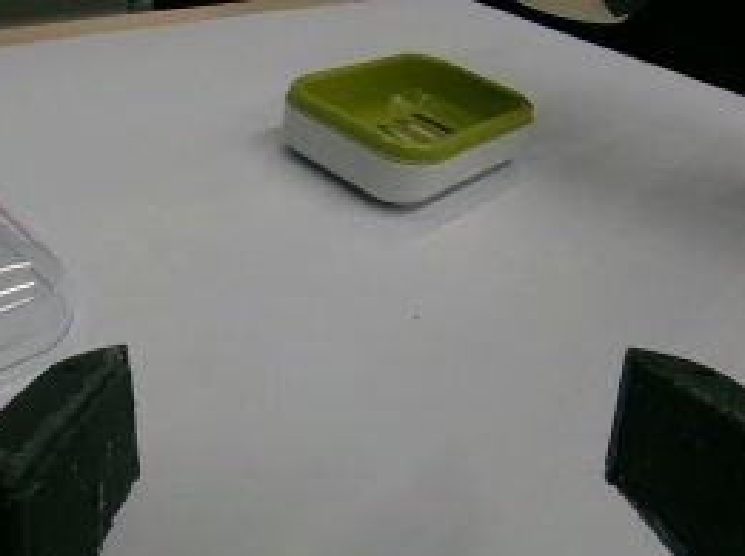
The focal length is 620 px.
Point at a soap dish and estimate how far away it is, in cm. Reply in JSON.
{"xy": [423, 149], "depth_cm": 29.0}
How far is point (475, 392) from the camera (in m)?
0.231
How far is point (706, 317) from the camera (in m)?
0.290
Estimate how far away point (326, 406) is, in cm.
21.4
